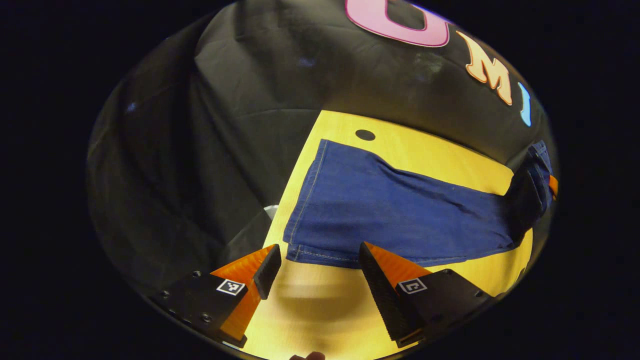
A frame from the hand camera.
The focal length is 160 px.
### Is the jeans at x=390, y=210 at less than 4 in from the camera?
no

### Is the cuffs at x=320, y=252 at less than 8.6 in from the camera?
yes

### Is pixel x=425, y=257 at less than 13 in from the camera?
yes

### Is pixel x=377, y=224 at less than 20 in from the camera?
yes

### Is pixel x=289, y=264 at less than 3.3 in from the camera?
no

